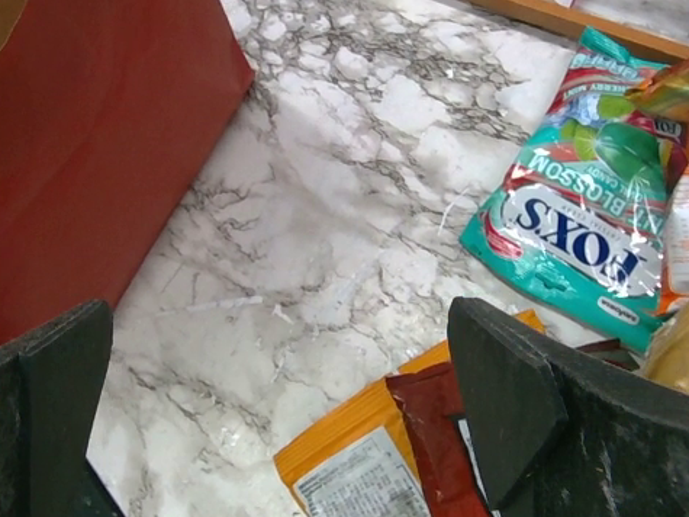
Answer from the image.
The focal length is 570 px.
Q: Pixel (644, 238) and pixel (295, 240): distance in centimeters?
A: About 22.6 cm.
Q: Pixel (591, 225) and pixel (456, 346): distance in centimeters?
A: About 23.2 cm.
Q: Pixel (100, 320) and pixel (164, 474): distance in centimeters?
A: About 29.2 cm.
Q: From this vantage point, how far off is pixel (644, 238) in centimeters?
A: Close to 33.6 cm.
